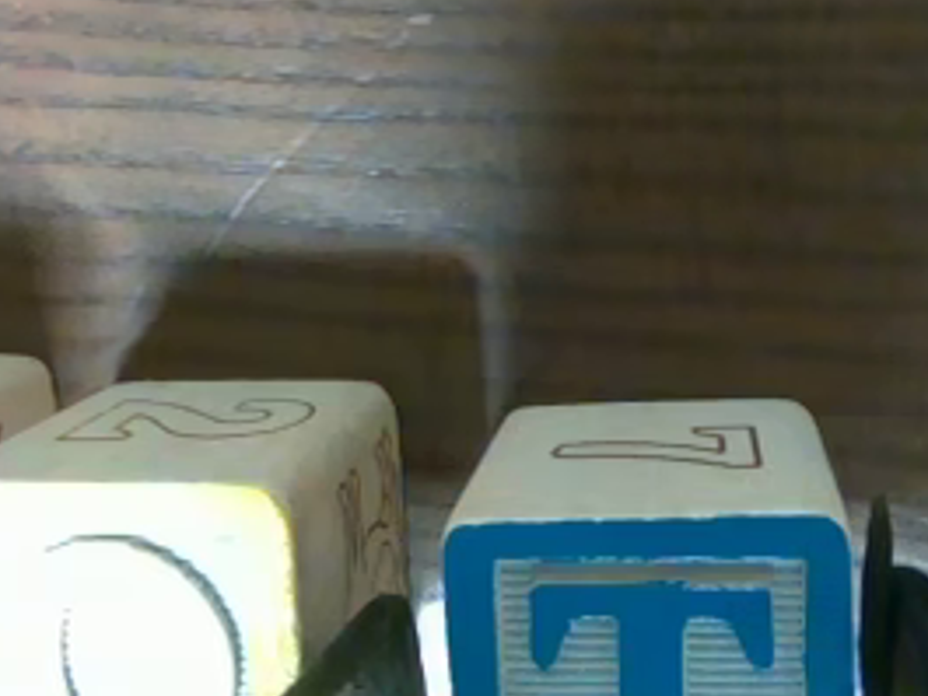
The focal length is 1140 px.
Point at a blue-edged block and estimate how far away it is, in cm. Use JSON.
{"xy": [646, 529], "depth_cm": 7.9}
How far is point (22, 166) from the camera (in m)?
0.112
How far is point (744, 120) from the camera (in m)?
0.106
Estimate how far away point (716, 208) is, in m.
0.108
